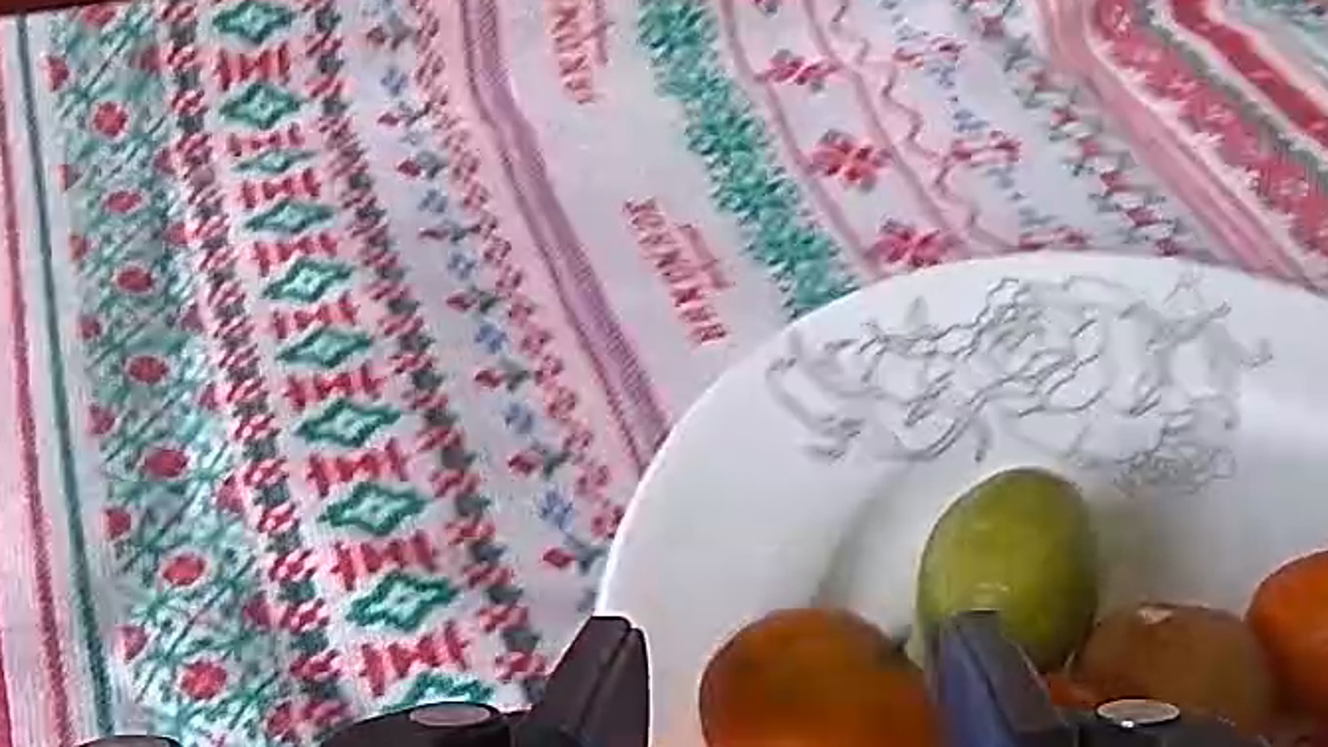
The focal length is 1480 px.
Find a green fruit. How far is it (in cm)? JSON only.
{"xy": [1011, 551], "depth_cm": 21.4}
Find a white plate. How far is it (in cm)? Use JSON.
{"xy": [1231, 426], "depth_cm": 27.8}
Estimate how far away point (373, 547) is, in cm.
22.3
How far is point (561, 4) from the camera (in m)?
0.33
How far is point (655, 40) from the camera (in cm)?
33.8
